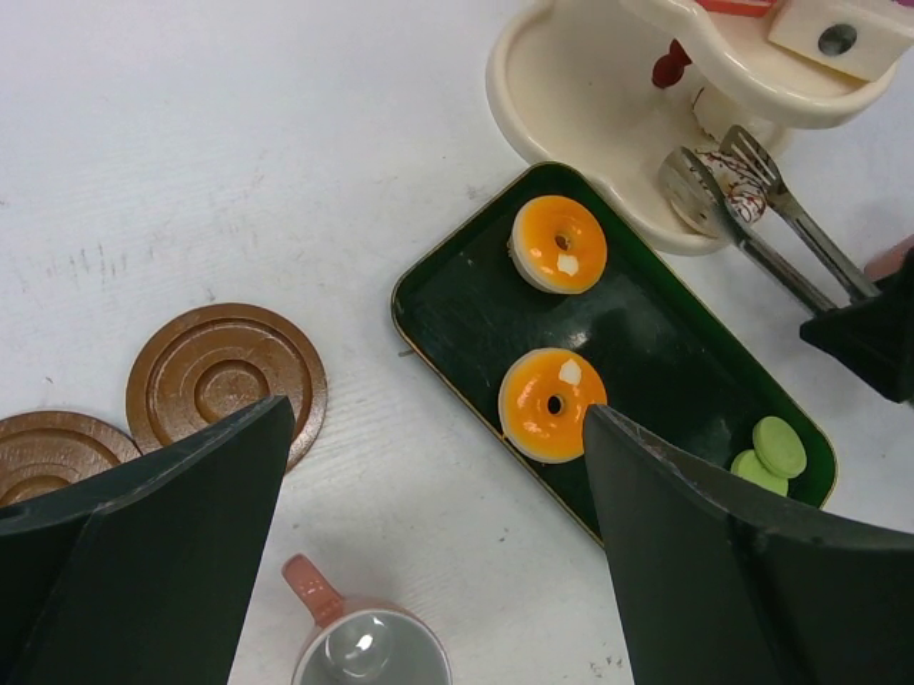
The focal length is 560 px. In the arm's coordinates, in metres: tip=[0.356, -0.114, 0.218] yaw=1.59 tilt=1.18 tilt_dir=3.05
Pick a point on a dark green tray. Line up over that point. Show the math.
Dark green tray: pixel (674, 370)
Spot straight below the gripper: (361, 466)
Error right in the picture ~ 0.220 m
Error up in the picture ~ 0.076 m
Picture right, in the arm's axes = (cos(yaw), sin(yaw)) = (cos(1.59), sin(1.59)) = (-0.019, 1.000)
Picture up, in the arm's axes = (-sin(yaw), cos(yaw)) = (-1.000, -0.019)
Move = error right * picture right + error up * picture up = 0.220 * (-0.019, 1.000) + 0.076 * (-1.000, -0.019) = (-0.080, 0.219) m
New position = tip + move = (0.356, -0.114) + (-0.080, 0.219) = (0.276, 0.105) m
Length of the move = sqrt((-0.080)**2 + 0.219**2) = 0.233 m
Lined up before moving (within 0.02 m)? 0.233 >= 0.02, so no
